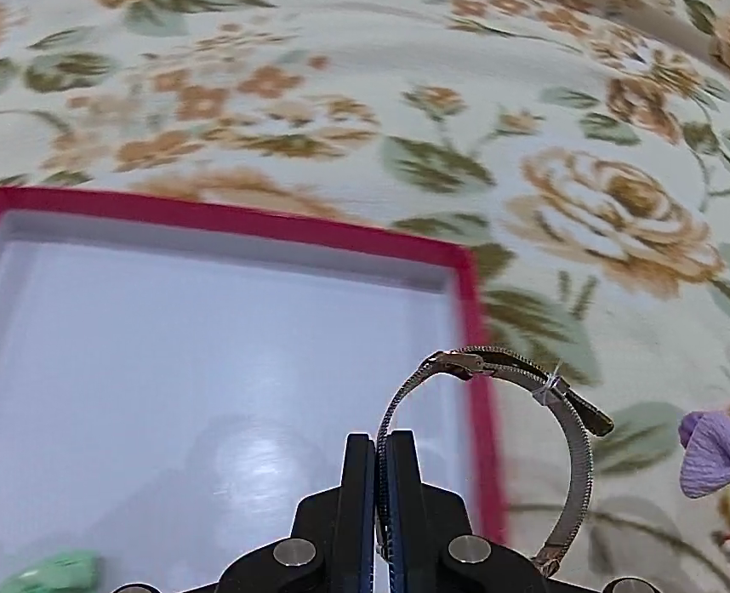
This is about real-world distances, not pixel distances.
**Question:** Let me check the distance from the point at (663, 464) to the point at (116, 11). Round it. Don't use digits.
**Answer:** forty-five centimetres

**Question:** The point at (116, 11) further away than the point at (399, 479)?
**Answer:** yes

**Question:** For this photo, is the point at (309, 196) or the point at (682, 189) closer to the camera?
**Answer:** the point at (309, 196)

**Question:** how far is it the point at (682, 189) to the point at (309, 196)
Round it. Don't use digits.
**Answer:** twenty-eight centimetres

**Question:** Could you tell me how far apart the point at (536, 109) and the point at (399, 479) really are? Round it. Don't use digits.
**Answer:** thirty-two centimetres

**Question:** I'm checking: the point at (405, 442) further than 20 centimetres from the camera?
**Answer:** no

**Question:** What's the distance from my viewpoint to the point at (663, 464)? Round it. Don't use digits.
**Answer:** twenty-one centimetres

**Question:** I'm checking: the point at (536, 109) further than 45 centimetres from the camera?
**Answer:** no

